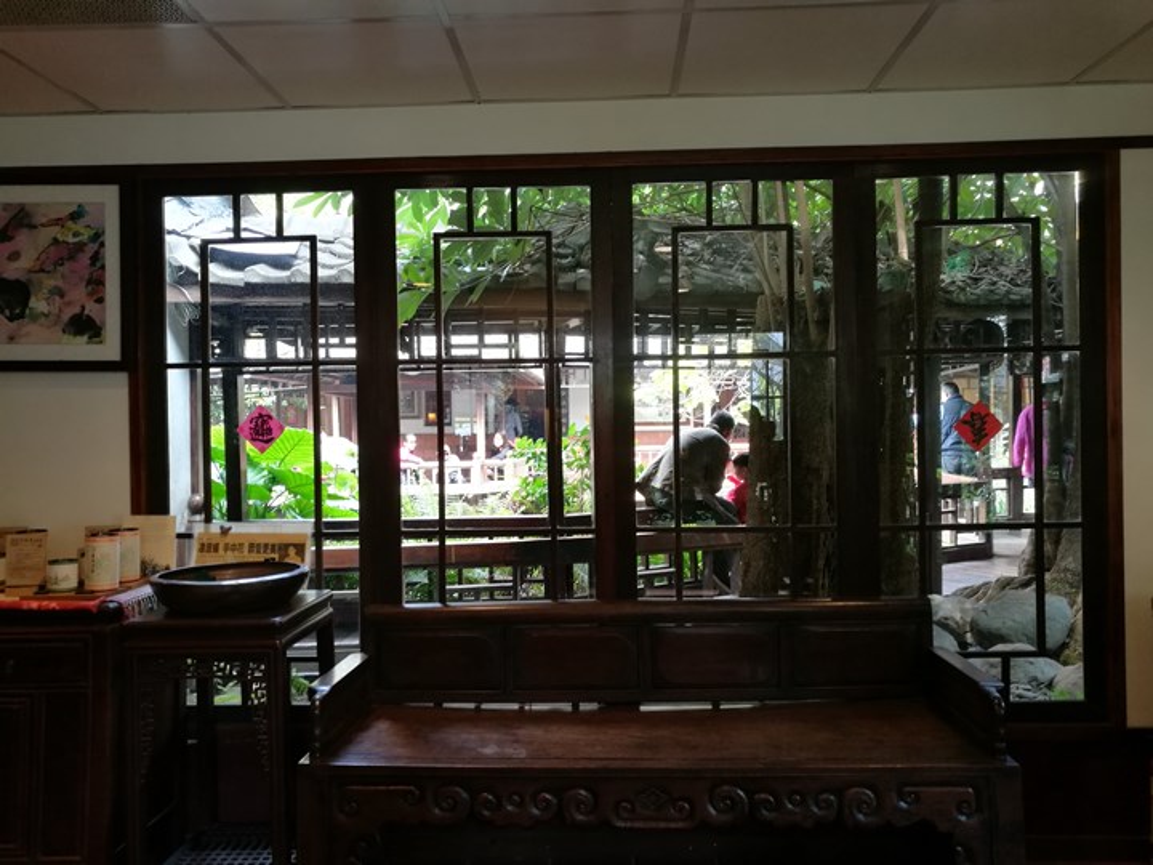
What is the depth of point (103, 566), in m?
2.458
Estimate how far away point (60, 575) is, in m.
2.462
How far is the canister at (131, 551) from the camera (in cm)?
264.1
